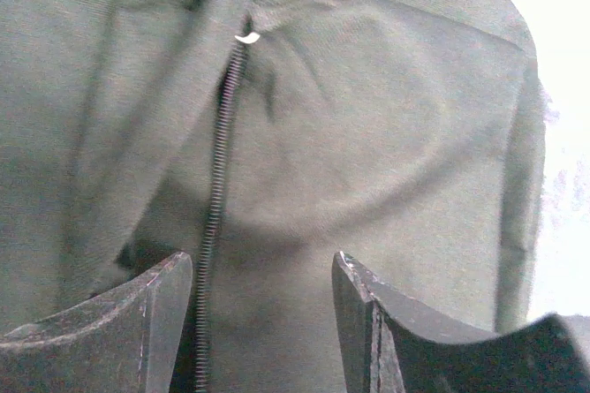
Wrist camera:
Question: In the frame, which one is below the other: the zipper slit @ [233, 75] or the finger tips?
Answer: the finger tips

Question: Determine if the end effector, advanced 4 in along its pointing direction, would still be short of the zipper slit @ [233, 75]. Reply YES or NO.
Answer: NO

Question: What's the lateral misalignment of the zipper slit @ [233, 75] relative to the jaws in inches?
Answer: 0.4 in to the left

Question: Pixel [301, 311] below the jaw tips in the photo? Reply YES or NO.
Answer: YES

